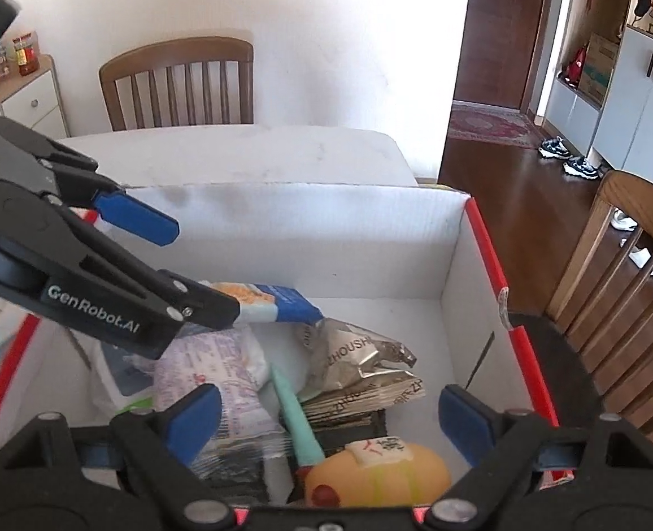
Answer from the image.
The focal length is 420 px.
Compute the depth of the spot at pixel x=88, y=141 in camera coordinates.
Answer: About 59.5 cm
Ranking the spot at pixel x=645, y=118 and the spot at pixel x=70, y=350 by distance from the camera, which comes out farther?
Answer: The spot at pixel x=645, y=118
For this image, determine the depth of the spot at pixel x=555, y=98.
Answer: About 237.9 cm
If I'm looking through this camera, how far away is the spot at pixel x=181, y=313?
Answer: About 15.8 cm
How much is the distance from the spot at pixel x=555, y=98 to the spot at pixel x=487, y=120?
Answer: About 52.1 cm
How far is the spot at pixel x=203, y=227 from where the picture was taken?
Answer: About 30.5 cm
Give the depth of the spot at pixel x=487, y=120 relative to the camera.
Answer: About 255.3 cm
The spot at pixel x=203, y=227 to the spot at pixel x=181, y=313, how far?
Answer: About 15.8 cm
